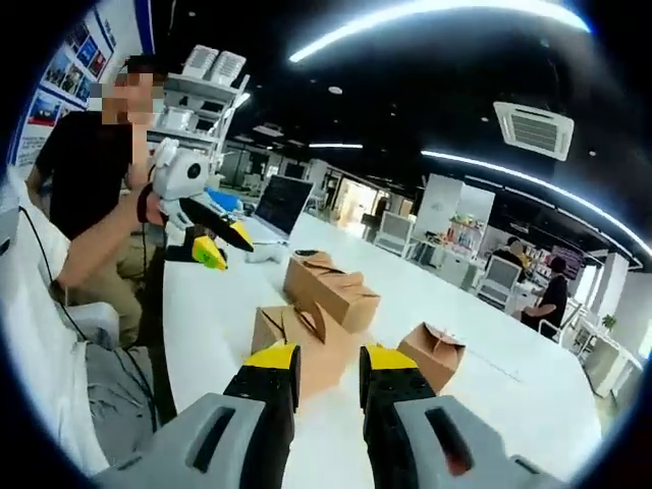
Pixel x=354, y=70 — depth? 2.10 metres
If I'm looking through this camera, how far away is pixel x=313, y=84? 2.67 metres
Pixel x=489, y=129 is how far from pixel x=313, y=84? 2.74 metres
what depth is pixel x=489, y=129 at 2.06 metres
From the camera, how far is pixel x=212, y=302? 0.34 metres
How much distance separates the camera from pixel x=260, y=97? 3.41 metres
